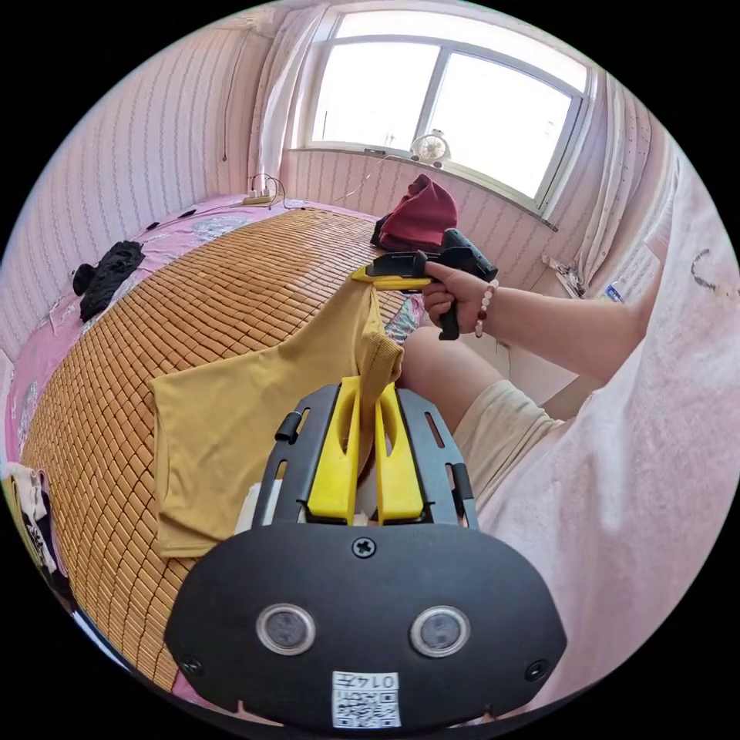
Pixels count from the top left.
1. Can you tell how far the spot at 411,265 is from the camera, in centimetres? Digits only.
24.9
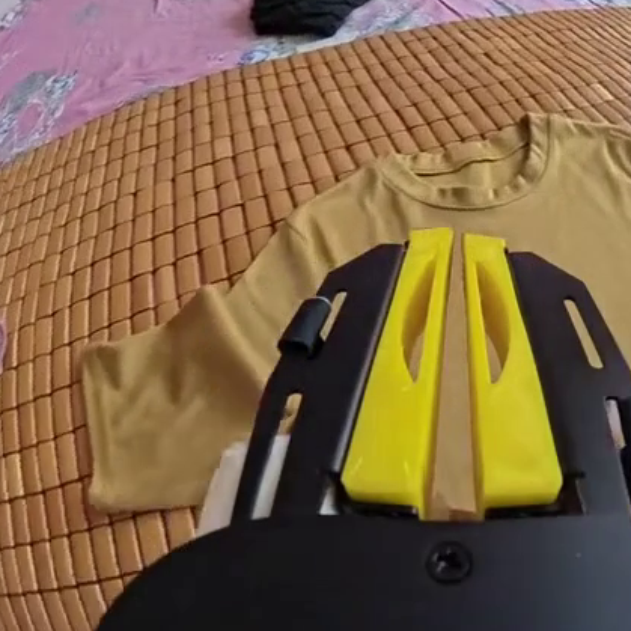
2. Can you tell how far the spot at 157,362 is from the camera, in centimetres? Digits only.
31.8
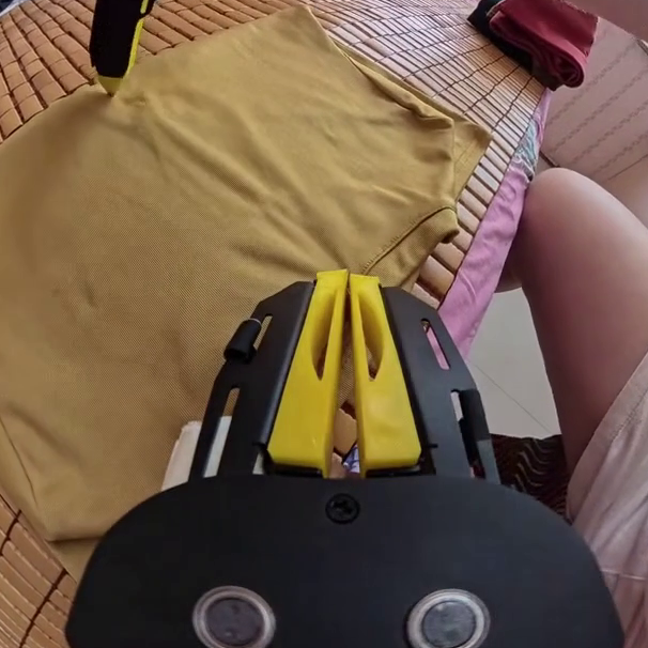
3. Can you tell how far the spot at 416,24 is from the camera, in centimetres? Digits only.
29.5
